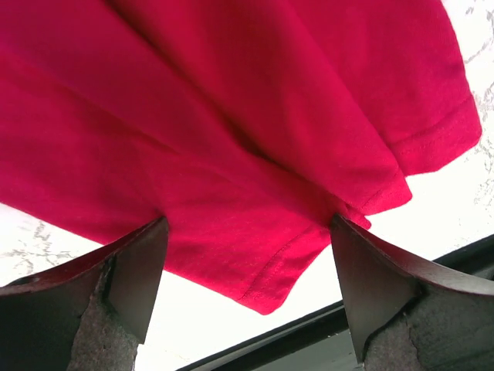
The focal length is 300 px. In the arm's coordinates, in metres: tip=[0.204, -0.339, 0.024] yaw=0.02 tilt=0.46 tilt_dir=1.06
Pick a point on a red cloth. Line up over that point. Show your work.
Red cloth: pixel (244, 120)
Going straight down, the gripper lands at: (244, 216)
Gap right in the image ≈ 0.001 m
Gap up in the image ≈ 0.050 m
Image right, in the arm's axes = (cos(yaw), sin(yaw)) = (cos(0.02), sin(0.02)) = (1.000, 0.020)
Image up, in the arm's axes = (-sin(yaw), cos(yaw)) = (-0.020, 1.000)
Move = gap right × image right + gap up × image up = 0.001 × (1.000, 0.020) + 0.050 × (-0.020, 1.000) = (0.000, 0.050) m
Target = tip + move = (0.204, -0.339) + (0.000, 0.050) = (0.204, -0.289) m
Length of the move = √(0.000² + 0.050²) = 0.050 m
Already lined up (within 0.02 m)? 0.050 ≥ 0.02, so no
